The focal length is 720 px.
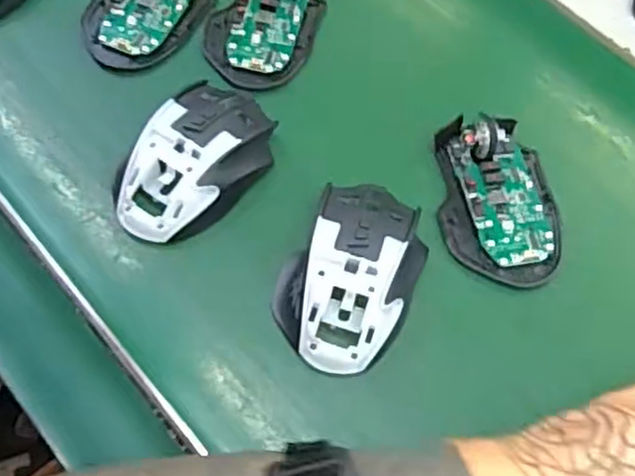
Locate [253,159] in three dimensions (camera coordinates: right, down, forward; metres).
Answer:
(-0.040, -0.049, 0.447)

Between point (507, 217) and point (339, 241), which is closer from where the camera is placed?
point (339, 241)

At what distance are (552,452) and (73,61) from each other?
15.02 inches

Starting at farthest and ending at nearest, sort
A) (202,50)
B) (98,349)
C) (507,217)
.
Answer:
(202,50) → (507,217) → (98,349)

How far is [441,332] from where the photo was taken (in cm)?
42.5

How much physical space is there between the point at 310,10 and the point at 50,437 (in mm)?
339

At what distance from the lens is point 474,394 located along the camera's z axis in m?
0.423

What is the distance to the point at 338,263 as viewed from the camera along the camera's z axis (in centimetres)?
39.5

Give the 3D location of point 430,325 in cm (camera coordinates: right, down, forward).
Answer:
(6.6, 5.2, 42.4)

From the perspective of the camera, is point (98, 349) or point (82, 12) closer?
point (98, 349)

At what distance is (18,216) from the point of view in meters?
0.431

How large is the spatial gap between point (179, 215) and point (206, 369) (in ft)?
0.300

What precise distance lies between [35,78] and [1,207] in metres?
0.101

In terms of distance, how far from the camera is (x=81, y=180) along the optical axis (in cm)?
44.3

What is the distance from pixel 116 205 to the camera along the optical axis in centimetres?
42.6

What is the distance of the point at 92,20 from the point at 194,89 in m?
0.107

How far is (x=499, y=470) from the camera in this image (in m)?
0.304

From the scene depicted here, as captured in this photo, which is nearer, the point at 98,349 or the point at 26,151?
the point at 98,349

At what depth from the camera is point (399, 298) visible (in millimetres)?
398

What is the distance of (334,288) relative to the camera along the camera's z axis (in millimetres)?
394

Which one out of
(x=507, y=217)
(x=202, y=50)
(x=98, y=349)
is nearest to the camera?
(x=98, y=349)

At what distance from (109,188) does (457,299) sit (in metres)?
0.224

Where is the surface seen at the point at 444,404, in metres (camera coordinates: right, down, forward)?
(0.074, 0.097, 0.420)
